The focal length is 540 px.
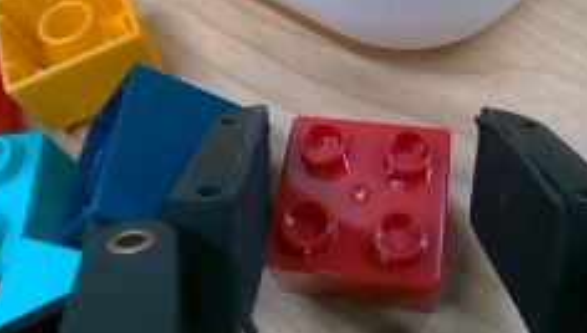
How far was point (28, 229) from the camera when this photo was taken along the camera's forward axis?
4.33 inches

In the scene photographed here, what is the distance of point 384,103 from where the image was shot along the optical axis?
13.0cm

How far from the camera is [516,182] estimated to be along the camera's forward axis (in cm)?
8.1

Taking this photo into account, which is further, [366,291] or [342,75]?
[342,75]

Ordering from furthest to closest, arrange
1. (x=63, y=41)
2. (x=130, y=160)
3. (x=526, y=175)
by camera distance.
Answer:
1. (x=63, y=41)
2. (x=130, y=160)
3. (x=526, y=175)

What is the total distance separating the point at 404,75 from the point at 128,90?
0.066 m

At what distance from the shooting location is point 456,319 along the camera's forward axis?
106 mm

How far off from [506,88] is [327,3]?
4.8cm

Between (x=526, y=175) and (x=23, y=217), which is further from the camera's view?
(x=23, y=217)

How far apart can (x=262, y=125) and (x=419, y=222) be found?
33mm

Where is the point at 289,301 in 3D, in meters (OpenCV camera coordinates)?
(0.000, 0.028, 0.113)

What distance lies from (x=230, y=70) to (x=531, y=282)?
93 mm

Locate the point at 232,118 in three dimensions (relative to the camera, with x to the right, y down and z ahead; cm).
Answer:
(-1.1, -0.9, 10.0)

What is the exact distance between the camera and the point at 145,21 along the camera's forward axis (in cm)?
15.5

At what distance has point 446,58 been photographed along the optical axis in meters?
0.133

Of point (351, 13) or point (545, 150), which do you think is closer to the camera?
point (545, 150)

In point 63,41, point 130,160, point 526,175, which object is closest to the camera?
point 526,175

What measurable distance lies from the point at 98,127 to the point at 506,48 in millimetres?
100

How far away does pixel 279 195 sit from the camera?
10.2 centimetres

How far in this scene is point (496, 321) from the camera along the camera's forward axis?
0.343 ft

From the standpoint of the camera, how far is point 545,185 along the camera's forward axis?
2.85 inches

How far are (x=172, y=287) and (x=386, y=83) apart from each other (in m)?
0.086

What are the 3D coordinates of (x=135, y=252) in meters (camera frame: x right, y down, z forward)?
(-0.019, 0.010, 0.068)
